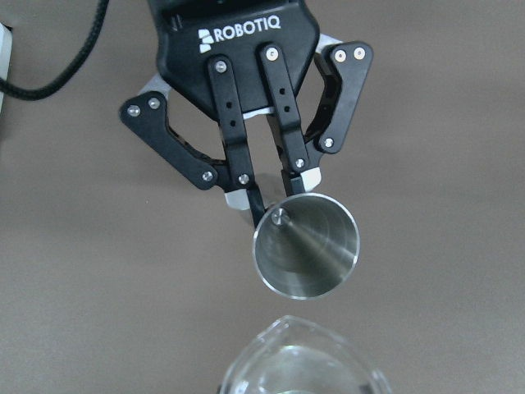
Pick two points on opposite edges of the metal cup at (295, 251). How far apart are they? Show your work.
Real size ≈ 4.9 cm
Opposite edges: (259, 274), (352, 217)
Apparent size = √((352 - 259)² + (274 - 217)²) = 109 px
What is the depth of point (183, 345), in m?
0.354
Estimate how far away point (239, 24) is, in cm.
18.6
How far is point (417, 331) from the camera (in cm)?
35.0
